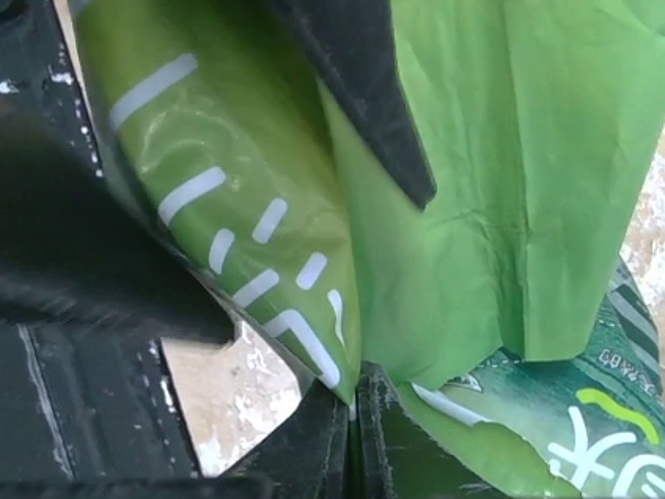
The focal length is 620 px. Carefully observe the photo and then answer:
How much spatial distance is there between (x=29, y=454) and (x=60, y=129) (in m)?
0.164

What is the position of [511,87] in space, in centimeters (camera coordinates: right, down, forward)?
(4.0, -3.6, 14.0)

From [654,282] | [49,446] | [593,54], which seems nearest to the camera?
[593,54]

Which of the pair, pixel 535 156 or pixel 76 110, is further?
pixel 76 110

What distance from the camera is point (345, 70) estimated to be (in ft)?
0.294

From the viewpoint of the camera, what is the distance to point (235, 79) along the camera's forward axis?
0.378 feet

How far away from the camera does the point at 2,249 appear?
3.43 inches

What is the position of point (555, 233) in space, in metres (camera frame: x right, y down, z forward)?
(0.055, -0.004, 0.151)

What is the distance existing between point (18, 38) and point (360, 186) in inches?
11.05

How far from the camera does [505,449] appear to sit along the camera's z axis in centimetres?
14.2

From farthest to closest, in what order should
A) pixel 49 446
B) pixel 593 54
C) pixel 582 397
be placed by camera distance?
pixel 49 446 > pixel 582 397 > pixel 593 54

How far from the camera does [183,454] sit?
0.302 metres

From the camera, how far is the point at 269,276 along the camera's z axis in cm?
11.4

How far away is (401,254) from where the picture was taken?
0.468ft

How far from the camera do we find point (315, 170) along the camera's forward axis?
0.393 feet

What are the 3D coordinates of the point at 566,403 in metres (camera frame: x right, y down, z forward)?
(0.062, 0.040, 0.157)

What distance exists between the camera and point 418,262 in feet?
0.486

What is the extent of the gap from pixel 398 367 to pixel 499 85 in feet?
0.228

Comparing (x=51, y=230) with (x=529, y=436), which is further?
(x=529, y=436)

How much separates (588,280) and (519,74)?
2.15 inches

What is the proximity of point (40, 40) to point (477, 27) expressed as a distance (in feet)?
0.887

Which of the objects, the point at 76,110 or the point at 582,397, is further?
the point at 76,110

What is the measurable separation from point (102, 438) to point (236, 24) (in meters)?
0.253
